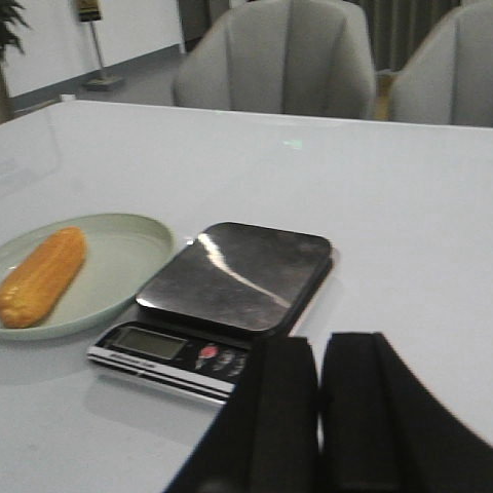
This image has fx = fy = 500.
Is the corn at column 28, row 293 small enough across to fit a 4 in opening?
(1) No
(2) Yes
(2) Yes
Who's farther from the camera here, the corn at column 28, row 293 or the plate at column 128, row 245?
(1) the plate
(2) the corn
(1) the plate
